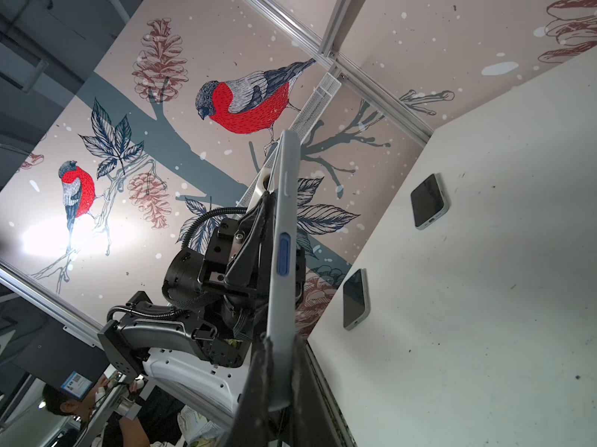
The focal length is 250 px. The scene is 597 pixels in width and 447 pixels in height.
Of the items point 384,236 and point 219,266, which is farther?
point 384,236

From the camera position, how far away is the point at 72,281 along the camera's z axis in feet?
2.19

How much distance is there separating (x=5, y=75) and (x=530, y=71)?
9.493 feet

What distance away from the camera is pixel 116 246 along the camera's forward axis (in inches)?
27.31

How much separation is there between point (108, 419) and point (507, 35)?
1.38m

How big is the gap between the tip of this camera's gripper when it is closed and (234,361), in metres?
0.25

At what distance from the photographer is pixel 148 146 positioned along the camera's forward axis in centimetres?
71.4

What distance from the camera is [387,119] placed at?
83.9cm

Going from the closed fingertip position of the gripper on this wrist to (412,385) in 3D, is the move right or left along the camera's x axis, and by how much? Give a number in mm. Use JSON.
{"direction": "right", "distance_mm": 164}

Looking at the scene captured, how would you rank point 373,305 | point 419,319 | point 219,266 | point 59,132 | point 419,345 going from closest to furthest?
point 219,266 < point 419,345 < point 419,319 < point 373,305 < point 59,132

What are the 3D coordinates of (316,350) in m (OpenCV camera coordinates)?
(0.042, 0.297, 0.638)

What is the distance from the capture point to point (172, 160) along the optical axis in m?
0.73

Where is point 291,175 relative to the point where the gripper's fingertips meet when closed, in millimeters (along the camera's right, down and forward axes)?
(4, -74, 45)

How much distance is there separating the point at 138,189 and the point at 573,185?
2.934ft

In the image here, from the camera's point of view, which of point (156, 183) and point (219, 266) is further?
point (156, 183)

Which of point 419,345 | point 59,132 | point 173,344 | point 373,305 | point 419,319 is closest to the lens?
point 173,344

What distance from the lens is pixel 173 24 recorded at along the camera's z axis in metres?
0.72

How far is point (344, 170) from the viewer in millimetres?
821

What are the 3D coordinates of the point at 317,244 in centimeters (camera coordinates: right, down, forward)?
(5.6, 6.3, 80.4)

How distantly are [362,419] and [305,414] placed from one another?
1.380 ft

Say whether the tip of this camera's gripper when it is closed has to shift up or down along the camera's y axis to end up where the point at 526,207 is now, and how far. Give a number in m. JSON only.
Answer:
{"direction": "up", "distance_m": 0.070}

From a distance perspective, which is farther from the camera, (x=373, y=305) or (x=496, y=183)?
(x=373, y=305)

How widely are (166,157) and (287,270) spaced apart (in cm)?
75.8

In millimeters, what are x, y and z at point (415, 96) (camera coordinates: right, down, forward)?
(338, -349, 759)

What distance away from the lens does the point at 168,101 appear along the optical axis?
2.376 feet

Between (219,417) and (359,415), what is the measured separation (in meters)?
0.49

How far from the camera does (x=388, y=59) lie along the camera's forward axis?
0.70 m
